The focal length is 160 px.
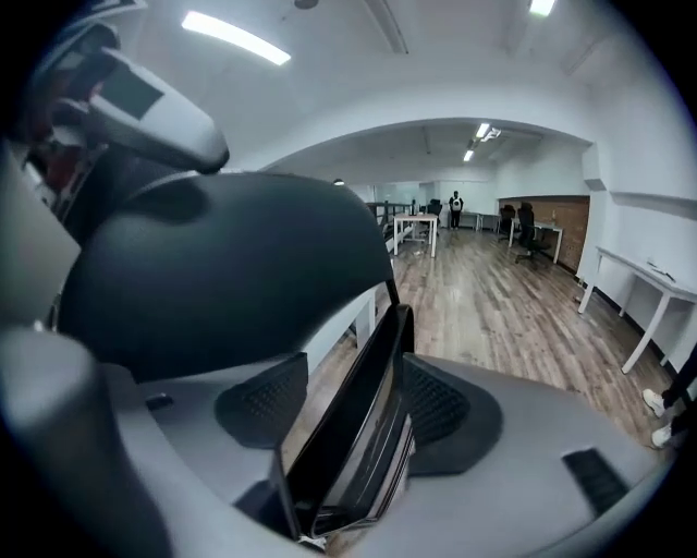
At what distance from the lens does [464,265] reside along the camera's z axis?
2.42 meters

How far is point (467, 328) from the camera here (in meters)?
1.14

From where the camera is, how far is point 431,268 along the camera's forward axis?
240.1 cm

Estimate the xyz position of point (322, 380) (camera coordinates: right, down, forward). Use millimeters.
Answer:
(-182, 684, 938)

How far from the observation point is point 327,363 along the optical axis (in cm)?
106.4

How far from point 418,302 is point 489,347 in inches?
30.54

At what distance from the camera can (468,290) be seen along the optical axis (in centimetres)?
168.2

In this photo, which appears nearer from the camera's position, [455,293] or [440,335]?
[440,335]

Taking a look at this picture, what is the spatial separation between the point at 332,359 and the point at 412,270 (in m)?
1.80

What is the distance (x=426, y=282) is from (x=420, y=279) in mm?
115

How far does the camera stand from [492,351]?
0.88 metres

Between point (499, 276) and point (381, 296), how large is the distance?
184.1cm

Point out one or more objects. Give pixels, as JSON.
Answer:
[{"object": "floor", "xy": [512, 305]}]

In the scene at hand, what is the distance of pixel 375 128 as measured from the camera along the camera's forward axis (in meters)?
2.02

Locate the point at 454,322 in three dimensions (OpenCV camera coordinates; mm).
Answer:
(882, 407, 1238)

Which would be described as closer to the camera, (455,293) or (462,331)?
(462,331)

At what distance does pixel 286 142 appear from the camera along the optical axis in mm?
2750

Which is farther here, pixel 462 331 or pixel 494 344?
pixel 462 331
